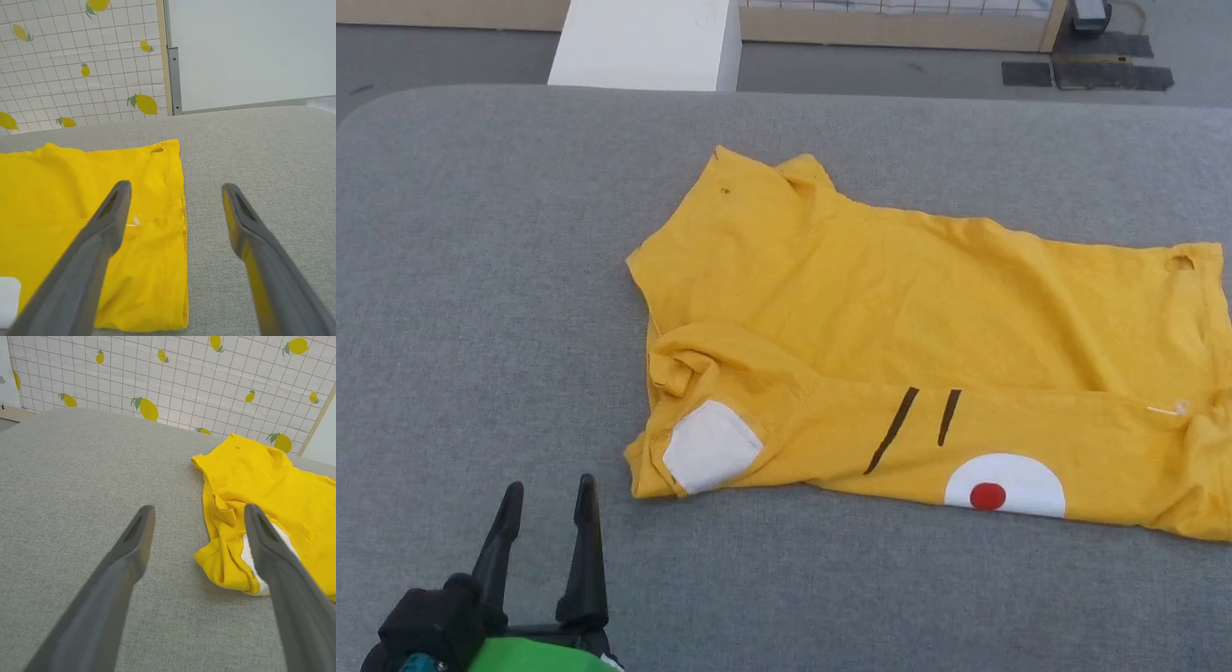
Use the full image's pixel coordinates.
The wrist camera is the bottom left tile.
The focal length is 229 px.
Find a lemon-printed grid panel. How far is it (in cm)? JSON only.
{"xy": [172, 378], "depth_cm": 85.8}
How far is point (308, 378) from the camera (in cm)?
80.9
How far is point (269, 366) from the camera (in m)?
0.803
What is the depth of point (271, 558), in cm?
8.0
